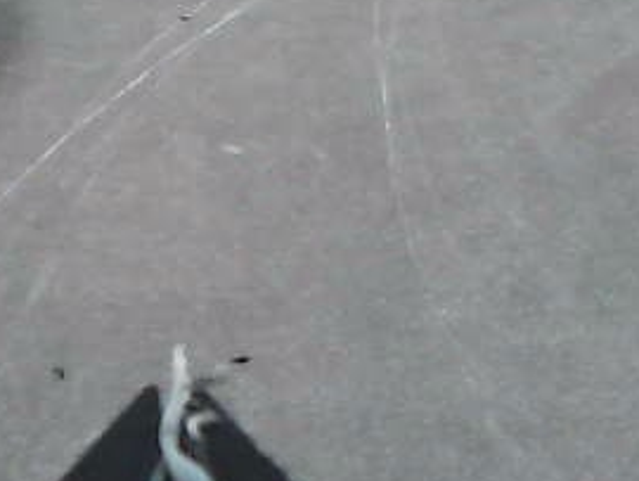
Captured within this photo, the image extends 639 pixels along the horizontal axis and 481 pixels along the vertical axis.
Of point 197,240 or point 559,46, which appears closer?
point 197,240

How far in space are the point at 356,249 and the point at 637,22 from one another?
9.31 inches

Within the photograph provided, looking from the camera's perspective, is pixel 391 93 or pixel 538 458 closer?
pixel 538 458

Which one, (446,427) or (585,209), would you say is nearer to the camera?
(446,427)

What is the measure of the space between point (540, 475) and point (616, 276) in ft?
0.313

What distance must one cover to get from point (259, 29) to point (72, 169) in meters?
0.145

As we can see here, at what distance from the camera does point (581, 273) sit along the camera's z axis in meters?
0.360

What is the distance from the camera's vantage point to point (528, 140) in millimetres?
428

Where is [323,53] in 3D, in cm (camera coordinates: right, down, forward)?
(0.2, -8.4, 47.9)

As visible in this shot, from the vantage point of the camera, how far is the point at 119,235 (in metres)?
0.358

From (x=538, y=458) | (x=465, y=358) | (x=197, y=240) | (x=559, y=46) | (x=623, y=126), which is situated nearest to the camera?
(x=538, y=458)

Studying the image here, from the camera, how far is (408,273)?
35.3cm

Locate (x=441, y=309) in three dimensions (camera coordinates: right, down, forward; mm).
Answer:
(37, 21, 340)

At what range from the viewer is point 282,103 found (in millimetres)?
440

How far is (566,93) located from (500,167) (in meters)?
0.072

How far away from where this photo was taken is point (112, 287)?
335 millimetres

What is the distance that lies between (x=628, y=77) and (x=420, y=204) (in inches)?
5.71

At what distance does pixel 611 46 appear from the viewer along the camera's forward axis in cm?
50.2

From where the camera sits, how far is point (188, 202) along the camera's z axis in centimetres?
37.7

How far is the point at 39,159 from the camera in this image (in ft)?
1.290

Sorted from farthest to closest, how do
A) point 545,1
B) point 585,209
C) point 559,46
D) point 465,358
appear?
point 545,1
point 559,46
point 585,209
point 465,358

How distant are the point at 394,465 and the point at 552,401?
0.053 meters

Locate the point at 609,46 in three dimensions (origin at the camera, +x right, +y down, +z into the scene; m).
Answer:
(0.129, -0.088, 0.502)
